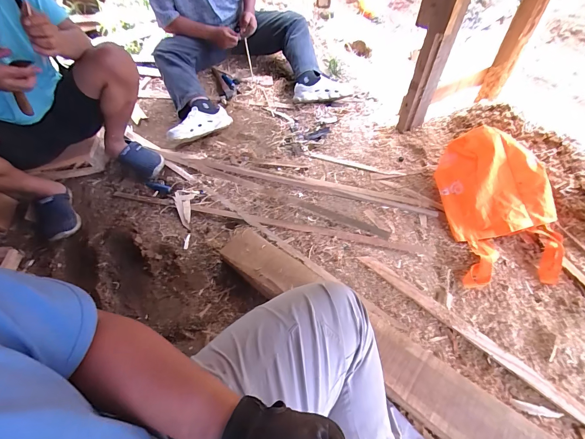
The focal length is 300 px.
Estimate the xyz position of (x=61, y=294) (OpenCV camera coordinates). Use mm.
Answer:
(-250, 81, 323)

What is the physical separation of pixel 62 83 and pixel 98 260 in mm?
670

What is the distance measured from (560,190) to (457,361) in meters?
0.612

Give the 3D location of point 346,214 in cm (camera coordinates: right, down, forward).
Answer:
(17.9, -1.8, 98.2)

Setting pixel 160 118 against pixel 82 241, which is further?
pixel 160 118

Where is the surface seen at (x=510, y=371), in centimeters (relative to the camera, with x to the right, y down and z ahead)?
(49.3, 34.3, 67.5)

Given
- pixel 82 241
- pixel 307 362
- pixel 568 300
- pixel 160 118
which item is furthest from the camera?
pixel 160 118

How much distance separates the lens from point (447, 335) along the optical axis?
738 millimetres

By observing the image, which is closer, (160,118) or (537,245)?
(537,245)

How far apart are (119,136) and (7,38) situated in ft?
1.193

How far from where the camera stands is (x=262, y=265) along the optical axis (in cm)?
80.3

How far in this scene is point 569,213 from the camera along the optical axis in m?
0.871

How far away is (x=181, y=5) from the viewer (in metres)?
1.449

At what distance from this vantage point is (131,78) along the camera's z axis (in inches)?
36.68

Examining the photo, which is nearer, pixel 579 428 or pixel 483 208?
pixel 579 428

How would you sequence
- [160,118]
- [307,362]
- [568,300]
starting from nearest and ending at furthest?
[307,362] < [568,300] < [160,118]

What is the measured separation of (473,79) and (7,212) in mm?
1863

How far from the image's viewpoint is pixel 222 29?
5.072ft

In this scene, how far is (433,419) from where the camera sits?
0.579 metres

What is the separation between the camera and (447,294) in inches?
31.67

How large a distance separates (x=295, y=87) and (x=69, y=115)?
923mm

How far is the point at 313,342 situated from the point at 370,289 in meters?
0.363

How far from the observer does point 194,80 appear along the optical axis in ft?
4.543
